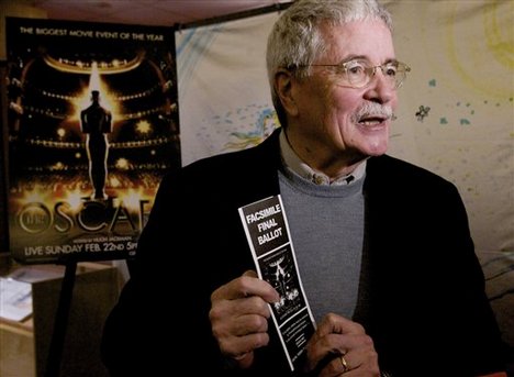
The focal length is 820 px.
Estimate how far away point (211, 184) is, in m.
1.180
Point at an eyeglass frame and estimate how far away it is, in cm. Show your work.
Location: (367, 68)
Opposite edges: (289, 67), (409, 71)
Size in pixels = sqrt((409 - 289)**2 + (71 - 67)**2) = 120 px
True size ~ 16.5 cm
Distance = focal length * true size / size in pixels = 820 * 16.5 / 120 = 112.8 cm
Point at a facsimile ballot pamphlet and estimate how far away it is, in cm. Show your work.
Location: (279, 272)
Opposite edges: (259, 201), (294, 366)
Size in pixels = sqrt((294 - 259)**2 + (366 - 201)**2) = 169 px
True size ~ 19.2 cm
Distance = focal length * true size / size in pixels = 820 * 19.2 / 169 = 93.2 cm
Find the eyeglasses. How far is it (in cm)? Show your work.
Location: (367, 73)
Opposite edges: (311, 66), (405, 74)
Size in pixels = sqrt((405 - 311)**2 + (74 - 66)**2) = 94 px
True size ~ 12.7 cm
Distance = focal length * true size / size in pixels = 820 * 12.7 / 94 = 110.8 cm
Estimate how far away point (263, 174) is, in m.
1.156
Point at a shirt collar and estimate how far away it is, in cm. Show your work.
Location: (312, 173)
Opposite edges: (281, 153), (358, 179)
Size in pixels = sqrt((358 - 281)**2 + (179 - 153)**2) = 81 px
True size ~ 11.6 cm
Distance = focal length * true size / size in pixels = 820 * 11.6 / 81 = 117.4 cm
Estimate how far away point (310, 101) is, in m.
1.128
